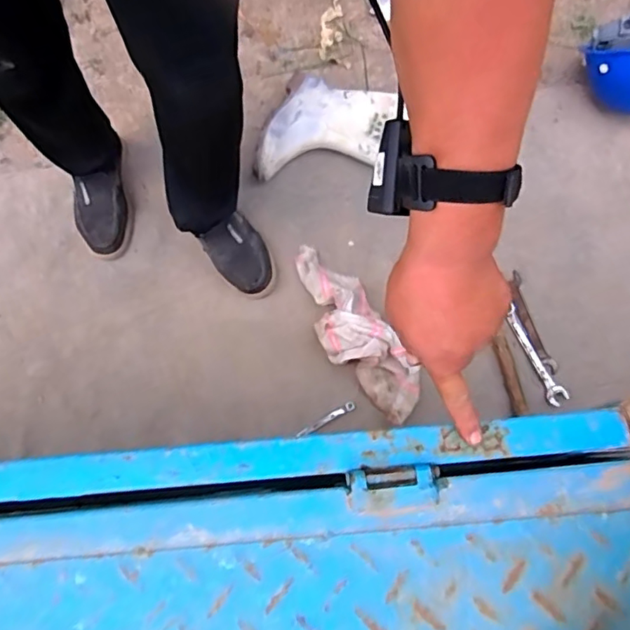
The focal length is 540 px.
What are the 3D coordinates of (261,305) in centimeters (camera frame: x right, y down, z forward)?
(-10.0, -2.4, 101.2)

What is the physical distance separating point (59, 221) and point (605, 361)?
1.030 meters

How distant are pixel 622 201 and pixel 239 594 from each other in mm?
997

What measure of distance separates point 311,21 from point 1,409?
101.0 cm

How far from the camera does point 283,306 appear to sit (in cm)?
101.0

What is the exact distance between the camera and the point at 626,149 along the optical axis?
106.9cm

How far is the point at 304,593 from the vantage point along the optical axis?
412 millimetres

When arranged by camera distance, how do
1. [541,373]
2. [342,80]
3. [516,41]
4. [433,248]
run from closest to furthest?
1. [516,41]
2. [433,248]
3. [541,373]
4. [342,80]

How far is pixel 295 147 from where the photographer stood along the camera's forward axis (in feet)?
3.368

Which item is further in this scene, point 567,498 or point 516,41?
point 567,498

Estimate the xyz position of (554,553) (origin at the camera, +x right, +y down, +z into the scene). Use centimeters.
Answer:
(17.4, 17.0, 41.4)

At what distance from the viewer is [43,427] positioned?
92.8cm

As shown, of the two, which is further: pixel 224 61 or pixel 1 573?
pixel 224 61

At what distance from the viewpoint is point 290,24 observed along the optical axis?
3.845 ft

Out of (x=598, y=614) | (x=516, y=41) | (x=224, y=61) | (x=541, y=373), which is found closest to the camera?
(x=516, y=41)

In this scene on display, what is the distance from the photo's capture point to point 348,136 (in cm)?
103.5

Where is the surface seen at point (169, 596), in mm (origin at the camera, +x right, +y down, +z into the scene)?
(-105, 199, 414)

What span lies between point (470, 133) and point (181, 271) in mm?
778

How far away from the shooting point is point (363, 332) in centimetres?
90.5

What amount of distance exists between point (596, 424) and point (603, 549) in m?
0.091

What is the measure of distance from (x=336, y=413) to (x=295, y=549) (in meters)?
0.545

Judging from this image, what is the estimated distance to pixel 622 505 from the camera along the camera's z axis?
418mm

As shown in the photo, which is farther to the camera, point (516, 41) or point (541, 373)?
point (541, 373)
